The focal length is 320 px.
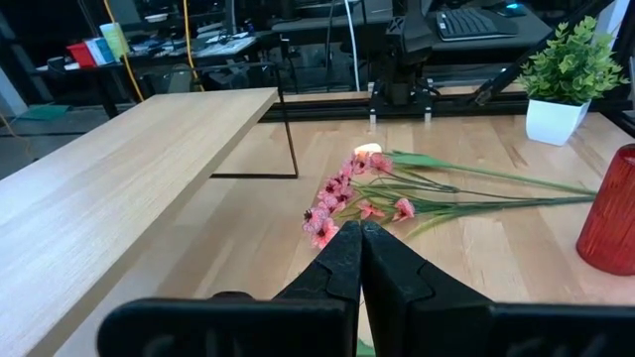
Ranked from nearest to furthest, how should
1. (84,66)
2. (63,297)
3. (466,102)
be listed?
(63,297), (466,102), (84,66)

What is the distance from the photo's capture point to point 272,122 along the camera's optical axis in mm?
709

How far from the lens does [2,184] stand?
282 millimetres

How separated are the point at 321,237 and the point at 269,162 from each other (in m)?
0.25

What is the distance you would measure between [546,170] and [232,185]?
1.514 ft

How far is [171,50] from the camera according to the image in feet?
6.26

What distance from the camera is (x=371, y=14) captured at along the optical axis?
84.8cm

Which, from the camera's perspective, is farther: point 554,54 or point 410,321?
point 554,54

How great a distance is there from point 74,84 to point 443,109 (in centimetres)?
409.5

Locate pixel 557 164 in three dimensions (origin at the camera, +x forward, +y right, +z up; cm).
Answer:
(45.4, 33.8, 2.6)

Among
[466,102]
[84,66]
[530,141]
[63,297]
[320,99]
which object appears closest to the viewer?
[63,297]

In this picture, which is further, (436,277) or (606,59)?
(606,59)

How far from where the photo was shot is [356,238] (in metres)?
0.09

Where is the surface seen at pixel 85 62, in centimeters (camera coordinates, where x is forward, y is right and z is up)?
(189.0, -139.4, 70.9)

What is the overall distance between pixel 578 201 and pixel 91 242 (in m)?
0.49

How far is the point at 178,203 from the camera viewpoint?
23.4 centimetres

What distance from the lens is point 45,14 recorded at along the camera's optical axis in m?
3.10

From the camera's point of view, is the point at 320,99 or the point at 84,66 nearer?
the point at 320,99

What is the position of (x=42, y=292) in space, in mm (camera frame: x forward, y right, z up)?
(169, -148, -59)

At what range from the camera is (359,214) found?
403mm

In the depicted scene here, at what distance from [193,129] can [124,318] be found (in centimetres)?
32.9

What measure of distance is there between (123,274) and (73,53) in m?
2.29

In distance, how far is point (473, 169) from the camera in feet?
1.52
